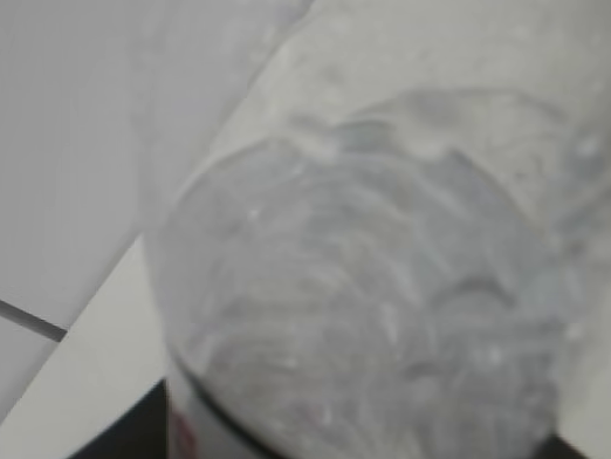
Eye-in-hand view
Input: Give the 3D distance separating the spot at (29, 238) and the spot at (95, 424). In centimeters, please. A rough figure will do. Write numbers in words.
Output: Eleven centimetres.
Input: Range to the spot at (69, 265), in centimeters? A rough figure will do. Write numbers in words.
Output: Thirty-five centimetres.
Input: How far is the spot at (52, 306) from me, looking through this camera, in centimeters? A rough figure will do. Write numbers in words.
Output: Thirty-five centimetres.
